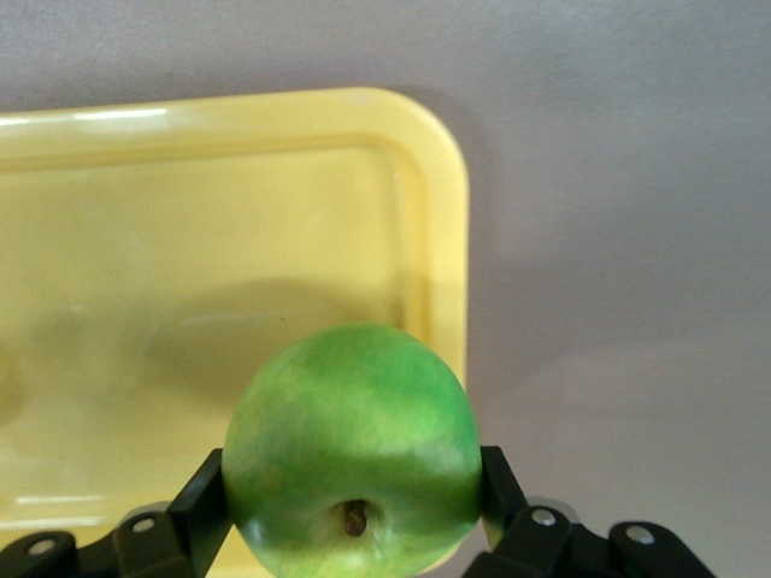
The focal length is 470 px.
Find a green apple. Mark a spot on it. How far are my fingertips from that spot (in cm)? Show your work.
Where the fingertips would meet: pixel (357, 460), depth: about 16.4 cm
Green apple: pixel (349, 434), depth: about 11.9 cm
Forward = object depth - fingertip depth = 11.9 - 16.4 = -4.5 cm
Right of the fingertips: about 0.1 cm
Down from the fingertips: about -2.3 cm
Total distance = sqrt(forward^2 + right^2 + down^2) = sqrt((-4.5)^2 + 0.1^2 + (-2.3)^2) = 5.1 cm
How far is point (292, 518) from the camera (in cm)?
12.3
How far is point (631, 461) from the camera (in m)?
0.272
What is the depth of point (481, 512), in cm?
13.8
